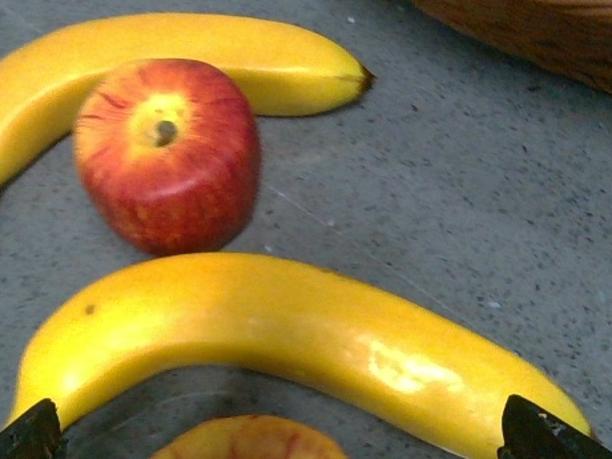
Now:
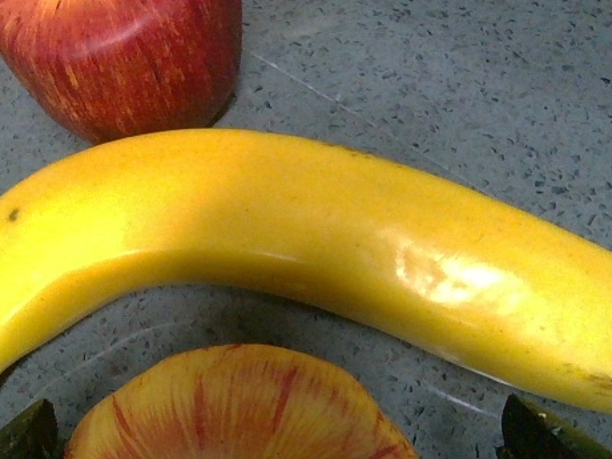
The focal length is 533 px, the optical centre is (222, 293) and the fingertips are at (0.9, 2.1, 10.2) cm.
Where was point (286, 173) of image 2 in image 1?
[294, 291]
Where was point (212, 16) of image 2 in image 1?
[243, 174]
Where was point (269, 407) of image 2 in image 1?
[278, 458]
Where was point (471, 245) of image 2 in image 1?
[423, 350]
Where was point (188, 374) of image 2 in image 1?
[224, 434]
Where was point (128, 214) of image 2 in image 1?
[176, 314]
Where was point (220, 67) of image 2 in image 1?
[245, 205]
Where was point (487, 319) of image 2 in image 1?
[434, 404]
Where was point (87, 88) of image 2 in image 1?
[150, 220]
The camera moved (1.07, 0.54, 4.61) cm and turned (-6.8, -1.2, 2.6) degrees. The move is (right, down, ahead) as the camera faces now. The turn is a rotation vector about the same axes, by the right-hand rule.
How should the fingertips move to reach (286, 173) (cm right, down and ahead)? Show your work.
Same point in image 1: (294, 291)
Lens distortion: small
With the camera's turn undone = (294, 291) rotated by (6.8, 1.2, -2.6) degrees = (304, 224)
Disparity in y = 224 - 173 = 51 px
Pixels from centre = 224 - 293 = -69 px
Depth = (focal length · move down - pixels from centre · move ahead) / disparity = (533 · 0.54 - (-69) · 4.61) / 51 = (287.82 - (-318.09)) / 51 = 605.91 / 51 = 11.9 cm
Right of the camera = (x - centre x) · depth / focal length = (286 - 222) · 11.9 / 533 = 1.4 cm
Down from the camera = (y - centre y) · depth / focal length = (173 - 293) · 11.9 / 533 = -2.7 cm
Offset = (right, down, depth) - fingertips = (1.4, -2.7, 11.9) - (0.9, 2.1, 10.2) = (0.5, -4.8, 1.7) cm
Between the fingers? no
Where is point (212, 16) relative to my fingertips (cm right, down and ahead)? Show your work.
Same point in image 1: (243, 174)
Lens distortion: small
With the camera's turn undone = (243, 174) rotated by (6.8, 1.2, -2.6) degrees = (248, 104)
Disparity in y = 104 - 16 = 88 px
Pixels from centre = 104 - 293 = -189 px
Depth = (focal length · move down - pixels from centre · move ahead) / disparity = (533 · 0.54 - (-189) · 4.61) / 88 = (287.82 - (-871.29)) / 88 = 1159.11 / 88 = 13.2 cm
Right of the camera = (x - centre x) · depth / focal length = (212 - 222) · 13.2 / 533 = -0.2 cm
Down from the camera = (y - centre y) · depth / focal length = (16 - 293) · 13.2 / 533 = -6.9 cm
Offset = (right, down, depth) - fingertips = (-0.2, -6.9, 13.2) - (0.9, 2.1, 10.2) = (-1.1, -9.0, 3.0) cm
Between the fingers? no
